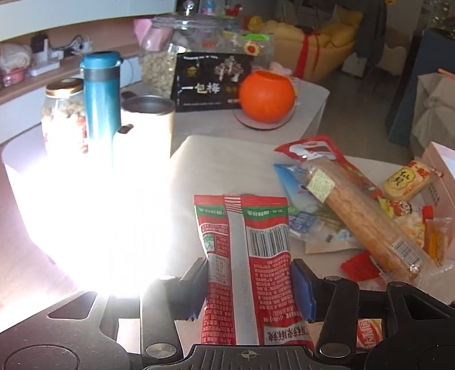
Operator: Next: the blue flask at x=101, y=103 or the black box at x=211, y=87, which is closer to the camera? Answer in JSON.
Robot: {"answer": "blue flask"}
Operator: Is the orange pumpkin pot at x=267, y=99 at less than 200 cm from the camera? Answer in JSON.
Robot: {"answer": true}
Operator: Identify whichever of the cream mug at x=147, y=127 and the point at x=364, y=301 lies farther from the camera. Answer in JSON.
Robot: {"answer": "cream mug at x=147, y=127"}
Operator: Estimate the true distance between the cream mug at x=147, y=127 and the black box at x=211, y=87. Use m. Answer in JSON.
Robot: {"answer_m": 0.418}
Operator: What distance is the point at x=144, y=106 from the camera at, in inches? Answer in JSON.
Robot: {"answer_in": 17.7}
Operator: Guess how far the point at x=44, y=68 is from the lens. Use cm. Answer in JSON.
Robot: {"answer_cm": 150.0}
